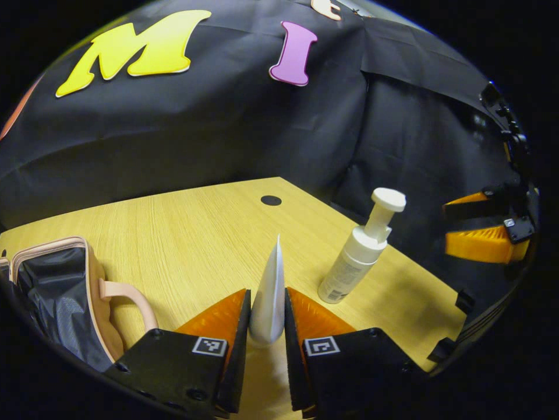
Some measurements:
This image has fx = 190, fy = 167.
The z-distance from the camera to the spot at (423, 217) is 59.8 centimetres.
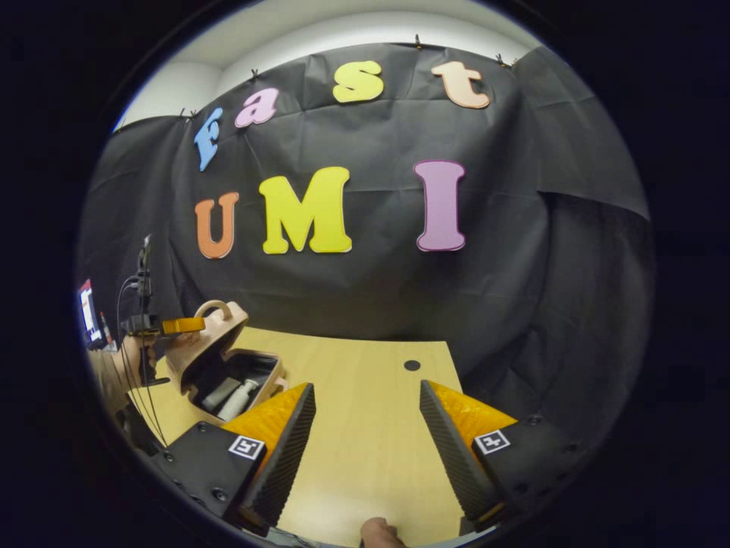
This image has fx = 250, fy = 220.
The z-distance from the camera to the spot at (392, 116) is 67.4 centimetres.
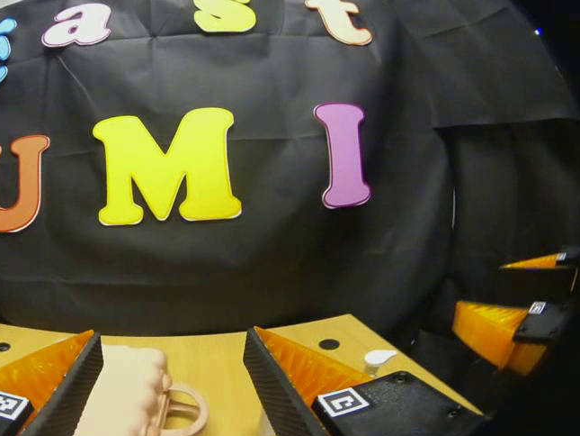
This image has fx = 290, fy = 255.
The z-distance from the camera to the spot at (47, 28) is 33.6 centimetres.
